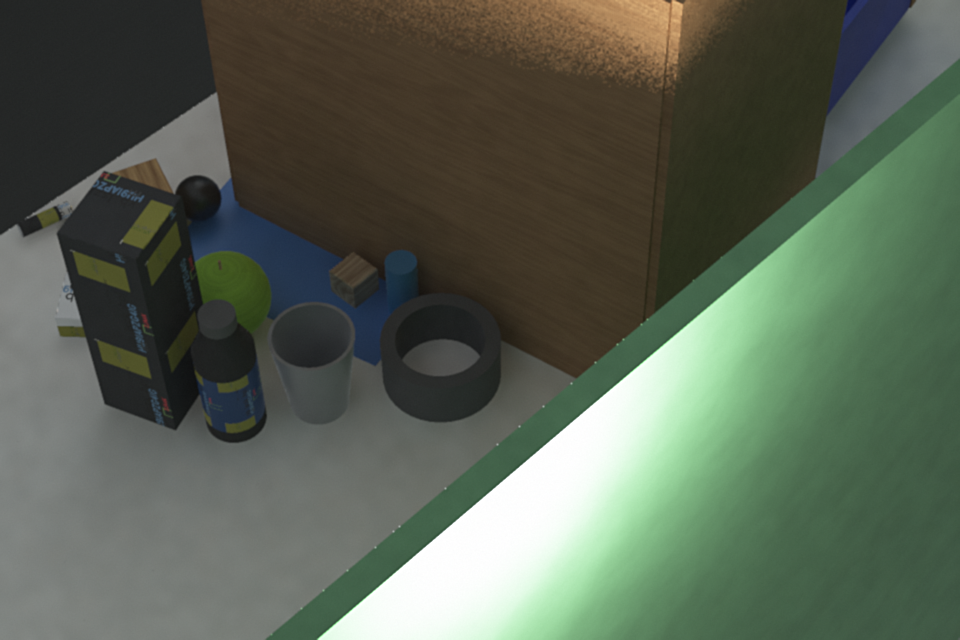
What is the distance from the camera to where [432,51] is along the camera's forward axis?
1.439 meters

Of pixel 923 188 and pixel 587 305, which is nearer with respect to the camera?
pixel 923 188

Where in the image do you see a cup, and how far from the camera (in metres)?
(312, 347), 1.608 metres

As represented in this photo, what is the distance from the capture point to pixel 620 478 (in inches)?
47.30

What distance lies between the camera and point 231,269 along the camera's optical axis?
1.620 m

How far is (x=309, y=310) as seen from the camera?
157.8cm

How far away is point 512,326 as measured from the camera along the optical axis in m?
1.635

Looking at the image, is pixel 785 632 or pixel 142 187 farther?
pixel 785 632

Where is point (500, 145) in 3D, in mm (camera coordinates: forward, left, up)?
(1470, -16, 134)

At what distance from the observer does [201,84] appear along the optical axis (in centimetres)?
236.4

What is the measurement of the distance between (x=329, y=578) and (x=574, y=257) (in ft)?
1.048

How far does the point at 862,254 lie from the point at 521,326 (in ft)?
1.319

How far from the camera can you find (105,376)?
1.586 meters

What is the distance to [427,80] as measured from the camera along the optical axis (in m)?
1.467

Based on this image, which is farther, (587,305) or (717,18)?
(587,305)

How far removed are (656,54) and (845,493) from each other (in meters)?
0.481

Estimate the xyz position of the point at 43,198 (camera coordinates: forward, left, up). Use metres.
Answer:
(2.269, 0.517, 0.144)

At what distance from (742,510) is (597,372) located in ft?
1.134

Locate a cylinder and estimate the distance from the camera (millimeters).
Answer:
(401, 278), 1633 millimeters
